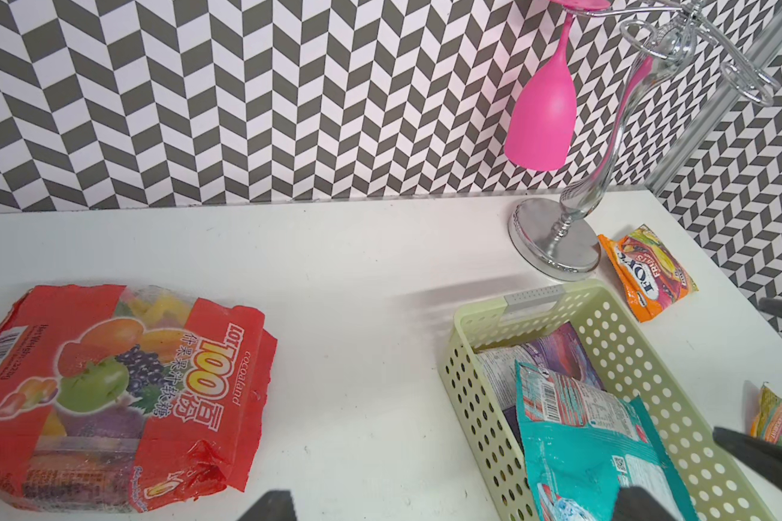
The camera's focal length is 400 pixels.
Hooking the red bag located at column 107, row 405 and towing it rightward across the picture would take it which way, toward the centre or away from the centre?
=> toward the centre
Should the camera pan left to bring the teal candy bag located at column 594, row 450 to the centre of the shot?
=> no
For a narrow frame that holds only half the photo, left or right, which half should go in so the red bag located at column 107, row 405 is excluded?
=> right
